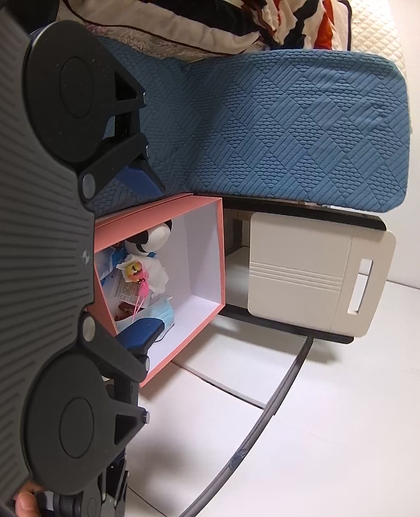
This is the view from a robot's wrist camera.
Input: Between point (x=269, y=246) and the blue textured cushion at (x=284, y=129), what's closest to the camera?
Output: The blue textured cushion at (x=284, y=129)
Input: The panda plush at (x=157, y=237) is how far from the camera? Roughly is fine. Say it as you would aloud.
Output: Forty centimetres
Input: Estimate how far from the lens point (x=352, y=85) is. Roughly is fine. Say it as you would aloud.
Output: Thirty-four centimetres
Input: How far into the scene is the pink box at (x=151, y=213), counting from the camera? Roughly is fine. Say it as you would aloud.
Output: Forty-three centimetres
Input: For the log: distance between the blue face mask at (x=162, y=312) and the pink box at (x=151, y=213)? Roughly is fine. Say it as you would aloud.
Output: Twenty-four centimetres
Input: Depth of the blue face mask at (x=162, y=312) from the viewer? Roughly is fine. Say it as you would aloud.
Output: Fifty-five centimetres
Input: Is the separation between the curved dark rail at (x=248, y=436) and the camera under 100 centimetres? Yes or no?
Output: Yes
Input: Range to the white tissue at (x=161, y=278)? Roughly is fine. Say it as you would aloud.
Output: Fifty-two centimetres
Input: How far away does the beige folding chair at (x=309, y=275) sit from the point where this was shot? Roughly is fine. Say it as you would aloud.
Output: Fifty-four centimetres
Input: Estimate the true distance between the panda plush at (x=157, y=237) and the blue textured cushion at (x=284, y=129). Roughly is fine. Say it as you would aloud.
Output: Thirty-four centimetres
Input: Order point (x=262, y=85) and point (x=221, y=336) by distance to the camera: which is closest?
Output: Point (x=262, y=85)
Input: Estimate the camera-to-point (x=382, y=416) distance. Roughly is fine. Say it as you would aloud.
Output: Forty-two centimetres
